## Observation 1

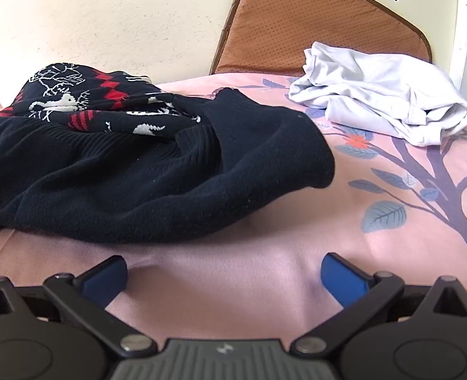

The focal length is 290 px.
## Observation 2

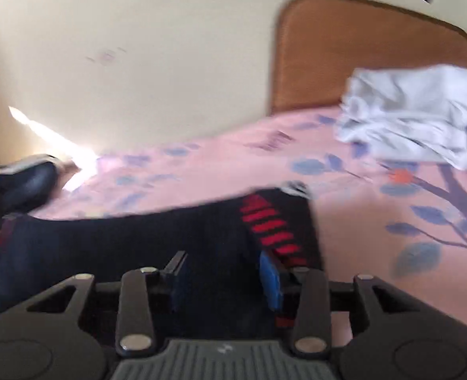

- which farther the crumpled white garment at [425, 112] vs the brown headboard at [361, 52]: The brown headboard.
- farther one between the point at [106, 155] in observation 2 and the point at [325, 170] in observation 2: The point at [106, 155] in observation 2.
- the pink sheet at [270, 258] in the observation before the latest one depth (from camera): 0.159m.
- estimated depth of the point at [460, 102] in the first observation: 0.225m.
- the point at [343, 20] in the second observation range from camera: 0.383m.
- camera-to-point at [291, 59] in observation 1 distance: 0.405m.
